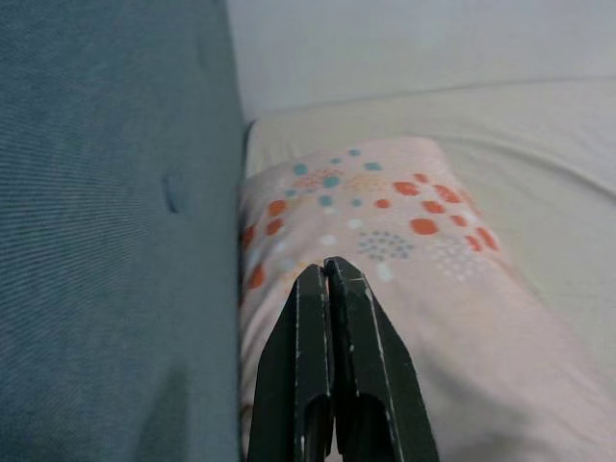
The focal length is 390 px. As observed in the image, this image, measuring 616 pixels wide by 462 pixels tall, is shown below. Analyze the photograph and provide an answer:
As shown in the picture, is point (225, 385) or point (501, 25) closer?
point (225, 385)

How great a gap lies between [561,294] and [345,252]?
0.32 meters

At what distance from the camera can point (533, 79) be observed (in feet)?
3.17

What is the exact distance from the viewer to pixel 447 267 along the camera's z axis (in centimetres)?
41.1

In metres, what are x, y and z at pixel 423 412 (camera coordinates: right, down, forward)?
(0.019, 0.030, 0.065)

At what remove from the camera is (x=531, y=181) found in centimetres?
69.3

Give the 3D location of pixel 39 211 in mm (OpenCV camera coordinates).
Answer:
(-79, -6, 116)

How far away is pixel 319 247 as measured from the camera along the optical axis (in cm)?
44.0

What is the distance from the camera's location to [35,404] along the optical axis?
4.29 inches

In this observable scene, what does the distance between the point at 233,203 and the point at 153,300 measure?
34.5cm

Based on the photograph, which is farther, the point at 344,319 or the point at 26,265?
the point at 26,265

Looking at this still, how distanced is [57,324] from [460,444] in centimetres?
29.2

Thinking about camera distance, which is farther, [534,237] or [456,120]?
[456,120]

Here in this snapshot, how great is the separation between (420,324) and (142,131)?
28.0 cm

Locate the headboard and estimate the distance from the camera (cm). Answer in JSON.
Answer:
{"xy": [106, 211], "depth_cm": 15.7}

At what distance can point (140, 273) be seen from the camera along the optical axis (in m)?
0.19

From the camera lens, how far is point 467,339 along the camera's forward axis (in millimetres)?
352

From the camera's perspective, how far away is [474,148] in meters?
0.77
